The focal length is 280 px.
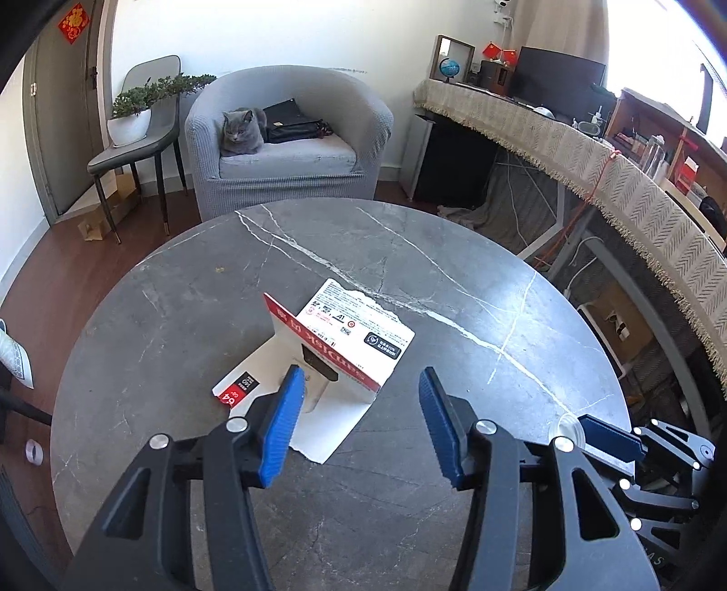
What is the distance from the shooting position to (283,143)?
87.4cm

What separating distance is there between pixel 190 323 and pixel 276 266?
0.272 feet

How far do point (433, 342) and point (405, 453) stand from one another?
0.267 feet

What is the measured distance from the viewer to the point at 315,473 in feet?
0.397

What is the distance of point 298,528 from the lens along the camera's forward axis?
99mm

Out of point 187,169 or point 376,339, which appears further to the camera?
point 187,169

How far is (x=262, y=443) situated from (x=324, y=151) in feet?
3.200

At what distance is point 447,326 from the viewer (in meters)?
0.202

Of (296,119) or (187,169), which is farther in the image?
(187,169)

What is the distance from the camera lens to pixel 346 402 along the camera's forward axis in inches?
5.97

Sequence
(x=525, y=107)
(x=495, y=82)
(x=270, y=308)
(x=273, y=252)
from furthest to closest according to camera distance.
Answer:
(x=495, y=82) → (x=525, y=107) → (x=273, y=252) → (x=270, y=308)

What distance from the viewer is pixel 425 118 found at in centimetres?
118.3

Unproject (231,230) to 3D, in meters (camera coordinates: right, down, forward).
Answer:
(-0.124, -0.068, 0.243)

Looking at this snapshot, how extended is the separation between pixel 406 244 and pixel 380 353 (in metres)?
0.135

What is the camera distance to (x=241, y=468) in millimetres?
60

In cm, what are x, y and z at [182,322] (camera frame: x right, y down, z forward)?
(-12.5, 1.5, 16.7)

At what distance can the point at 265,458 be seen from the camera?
0.067 meters

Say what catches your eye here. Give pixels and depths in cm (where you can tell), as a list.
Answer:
- round grey marble table (205,291): 18.9 cm
- cap (566,428): 12.4 cm
- grey armchair (291,137): 90.4 cm
- grey cat (241,132): 68.9 cm
- cloth-covered desk (614,182)
- potted plant (132,114)
